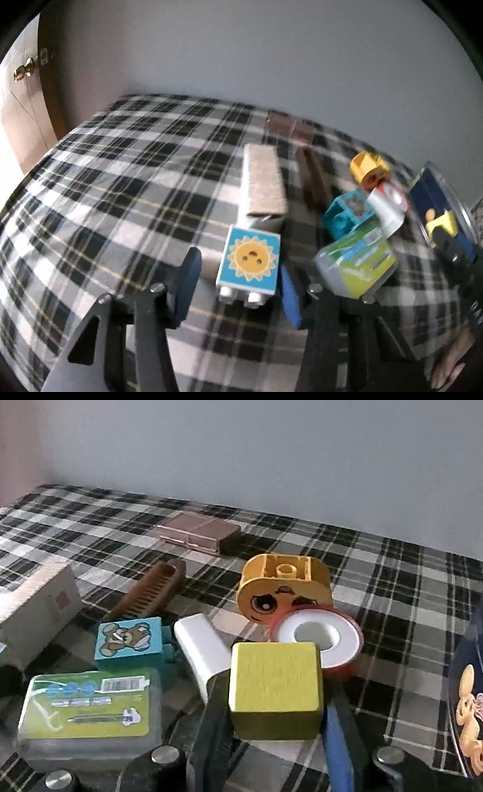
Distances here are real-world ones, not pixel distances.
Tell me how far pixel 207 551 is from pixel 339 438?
0.173 m

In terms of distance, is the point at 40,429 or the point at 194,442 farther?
the point at 40,429

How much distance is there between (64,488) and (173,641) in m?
0.437

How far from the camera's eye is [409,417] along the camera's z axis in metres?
0.282

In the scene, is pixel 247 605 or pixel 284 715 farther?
pixel 247 605

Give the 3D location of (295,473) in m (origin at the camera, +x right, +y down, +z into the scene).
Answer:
(0.056, -0.132, 0.369)

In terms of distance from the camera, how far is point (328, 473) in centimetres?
35.2

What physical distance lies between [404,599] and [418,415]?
177 mm

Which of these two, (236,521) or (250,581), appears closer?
(250,581)

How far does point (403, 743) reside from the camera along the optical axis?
6.52 inches

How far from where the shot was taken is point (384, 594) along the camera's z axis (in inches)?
10.79

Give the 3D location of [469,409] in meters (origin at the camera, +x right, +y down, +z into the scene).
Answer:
(0.205, -0.174, 0.248)

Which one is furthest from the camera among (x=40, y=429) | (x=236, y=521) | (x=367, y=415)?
(x=40, y=429)

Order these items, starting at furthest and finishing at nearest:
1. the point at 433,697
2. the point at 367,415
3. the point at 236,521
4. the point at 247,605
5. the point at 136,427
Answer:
the point at 136,427, the point at 236,521, the point at 367,415, the point at 247,605, the point at 433,697

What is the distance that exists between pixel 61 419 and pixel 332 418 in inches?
16.77

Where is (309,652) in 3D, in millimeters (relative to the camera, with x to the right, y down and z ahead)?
(22, 18, 111)

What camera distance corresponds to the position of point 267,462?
0.376 meters

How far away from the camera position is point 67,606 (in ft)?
0.804

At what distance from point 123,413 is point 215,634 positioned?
15.07 inches

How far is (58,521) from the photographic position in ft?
1.360

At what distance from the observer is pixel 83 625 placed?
249 millimetres

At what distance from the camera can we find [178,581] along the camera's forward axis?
27.8cm

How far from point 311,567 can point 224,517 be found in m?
0.195
